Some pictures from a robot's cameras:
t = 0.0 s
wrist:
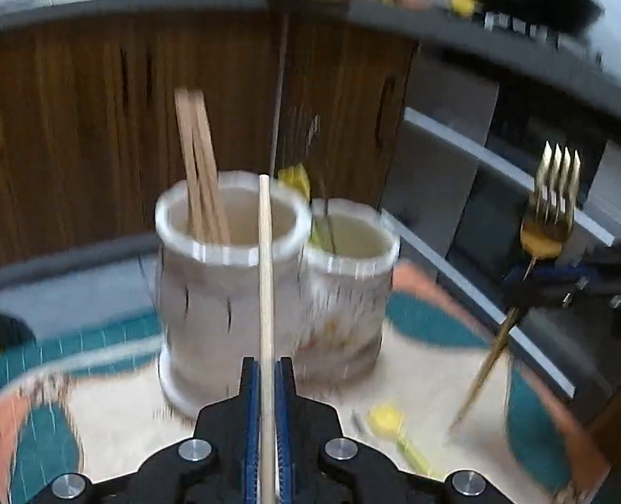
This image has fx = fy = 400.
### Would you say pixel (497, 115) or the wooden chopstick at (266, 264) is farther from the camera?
pixel (497, 115)

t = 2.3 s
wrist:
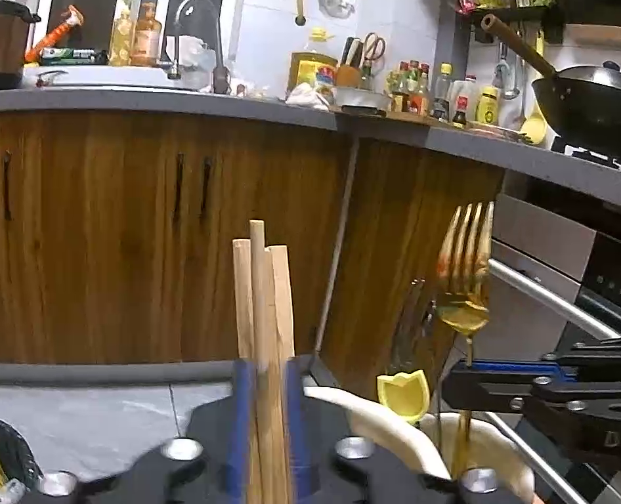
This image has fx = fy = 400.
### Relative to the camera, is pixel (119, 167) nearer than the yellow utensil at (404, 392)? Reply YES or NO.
NO

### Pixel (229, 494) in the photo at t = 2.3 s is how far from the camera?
65 mm

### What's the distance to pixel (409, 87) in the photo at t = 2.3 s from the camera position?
1256 mm

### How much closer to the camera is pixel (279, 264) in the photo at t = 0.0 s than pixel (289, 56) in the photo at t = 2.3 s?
1183 mm

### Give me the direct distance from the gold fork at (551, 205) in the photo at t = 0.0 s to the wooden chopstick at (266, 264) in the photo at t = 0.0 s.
154 mm

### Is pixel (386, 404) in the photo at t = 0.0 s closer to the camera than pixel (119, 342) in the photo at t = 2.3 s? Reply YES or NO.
YES

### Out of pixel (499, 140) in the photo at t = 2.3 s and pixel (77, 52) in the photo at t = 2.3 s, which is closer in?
pixel (499, 140) in the photo at t = 2.3 s

